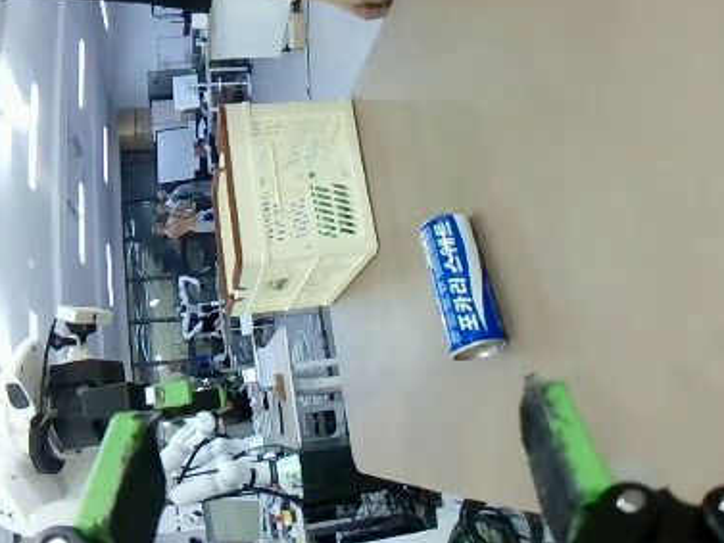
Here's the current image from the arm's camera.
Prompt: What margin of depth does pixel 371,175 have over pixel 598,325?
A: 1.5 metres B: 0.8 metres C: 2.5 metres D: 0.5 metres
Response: D

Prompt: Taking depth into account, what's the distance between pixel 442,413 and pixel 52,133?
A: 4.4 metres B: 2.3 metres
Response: A

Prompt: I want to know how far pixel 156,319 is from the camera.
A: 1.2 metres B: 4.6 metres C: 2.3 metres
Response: B

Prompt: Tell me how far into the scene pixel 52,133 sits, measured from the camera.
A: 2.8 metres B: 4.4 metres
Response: B

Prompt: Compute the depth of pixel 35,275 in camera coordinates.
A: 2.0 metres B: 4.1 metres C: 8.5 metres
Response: B

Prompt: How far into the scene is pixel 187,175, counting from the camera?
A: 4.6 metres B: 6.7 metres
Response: A

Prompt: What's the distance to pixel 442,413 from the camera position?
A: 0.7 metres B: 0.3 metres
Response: A

